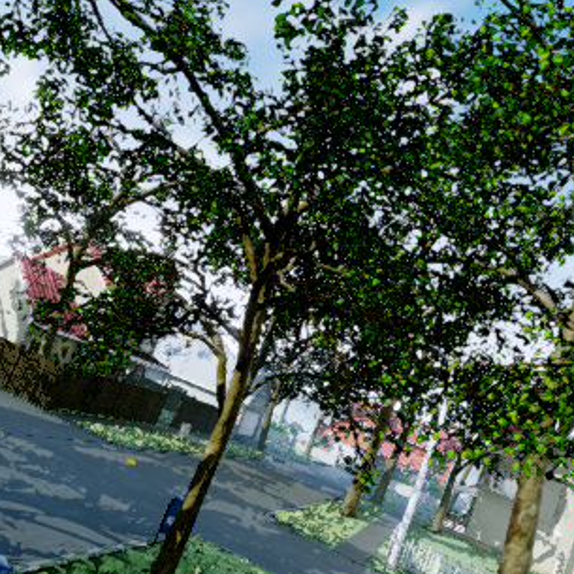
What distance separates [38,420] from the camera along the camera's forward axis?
23.9 m

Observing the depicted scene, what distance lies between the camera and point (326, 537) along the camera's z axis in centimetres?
2426

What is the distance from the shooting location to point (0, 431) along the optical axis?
19.2 m

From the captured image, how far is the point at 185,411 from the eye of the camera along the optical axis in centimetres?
4172

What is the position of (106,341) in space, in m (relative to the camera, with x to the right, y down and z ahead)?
(-3.36, 1.02, 10.77)

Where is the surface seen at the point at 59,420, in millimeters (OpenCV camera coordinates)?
(-10262, 6013, 25895)

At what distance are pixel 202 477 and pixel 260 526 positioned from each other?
1140 centimetres

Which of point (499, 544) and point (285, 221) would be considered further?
point (499, 544)

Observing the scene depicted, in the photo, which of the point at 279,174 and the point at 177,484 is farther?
the point at 177,484

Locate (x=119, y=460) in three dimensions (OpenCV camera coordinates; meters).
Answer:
(-6.60, 6.78, 22.74)

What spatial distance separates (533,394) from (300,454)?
60.6 m

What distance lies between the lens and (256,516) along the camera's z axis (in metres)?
22.9

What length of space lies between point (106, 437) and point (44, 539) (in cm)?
1536

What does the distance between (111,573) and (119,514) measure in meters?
4.64

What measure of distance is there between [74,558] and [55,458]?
27.1 ft

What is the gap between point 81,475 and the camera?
18.0m

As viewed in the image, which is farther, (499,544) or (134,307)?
(499,544)

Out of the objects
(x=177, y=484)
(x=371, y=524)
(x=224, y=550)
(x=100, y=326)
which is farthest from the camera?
(x=371, y=524)

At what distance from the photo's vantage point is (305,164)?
7.14m

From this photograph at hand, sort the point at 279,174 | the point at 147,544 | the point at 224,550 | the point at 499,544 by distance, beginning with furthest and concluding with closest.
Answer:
1. the point at 499,544
2. the point at 224,550
3. the point at 147,544
4. the point at 279,174

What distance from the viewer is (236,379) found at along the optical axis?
38.9 ft

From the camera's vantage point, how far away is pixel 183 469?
26.6m

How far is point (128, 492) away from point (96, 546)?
5.92 meters
